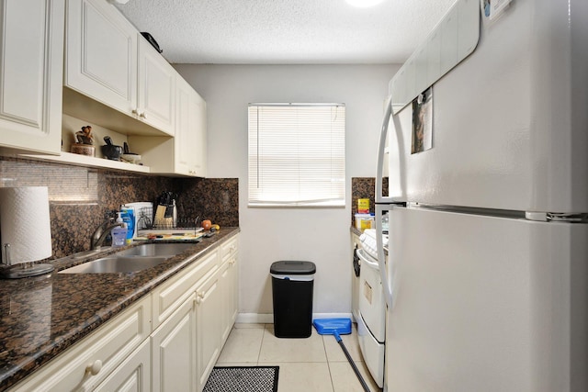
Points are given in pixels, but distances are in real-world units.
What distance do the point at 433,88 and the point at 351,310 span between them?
2411 millimetres

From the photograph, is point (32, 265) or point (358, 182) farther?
point (358, 182)

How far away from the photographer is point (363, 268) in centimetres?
199

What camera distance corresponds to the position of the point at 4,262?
1.04 metres

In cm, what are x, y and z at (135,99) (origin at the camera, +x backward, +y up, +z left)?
(-158, 55, 90)

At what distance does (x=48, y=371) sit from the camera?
0.60m

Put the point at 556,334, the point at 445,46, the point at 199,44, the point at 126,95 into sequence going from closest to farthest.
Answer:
the point at 556,334
the point at 445,46
the point at 126,95
the point at 199,44

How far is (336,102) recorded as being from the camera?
277 centimetres

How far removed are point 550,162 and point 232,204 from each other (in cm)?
255

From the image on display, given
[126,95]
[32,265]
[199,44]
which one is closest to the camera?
[32,265]

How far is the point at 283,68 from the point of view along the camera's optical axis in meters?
2.76

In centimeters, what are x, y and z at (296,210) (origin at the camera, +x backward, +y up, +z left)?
(-277, -15, -2)

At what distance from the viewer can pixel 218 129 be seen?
2.78 m

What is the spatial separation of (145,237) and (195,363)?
1.01 metres

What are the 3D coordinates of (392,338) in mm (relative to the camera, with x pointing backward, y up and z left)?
(-1097, -562, -390)

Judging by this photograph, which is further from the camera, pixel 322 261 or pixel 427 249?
pixel 322 261

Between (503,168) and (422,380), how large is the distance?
68cm

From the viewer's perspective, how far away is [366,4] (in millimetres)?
1823

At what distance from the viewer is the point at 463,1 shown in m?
0.65

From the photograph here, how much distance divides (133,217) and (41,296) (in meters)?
1.23

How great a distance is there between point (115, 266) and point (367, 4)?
2.26m

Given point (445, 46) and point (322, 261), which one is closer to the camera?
point (445, 46)

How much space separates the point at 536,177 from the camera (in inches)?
17.9
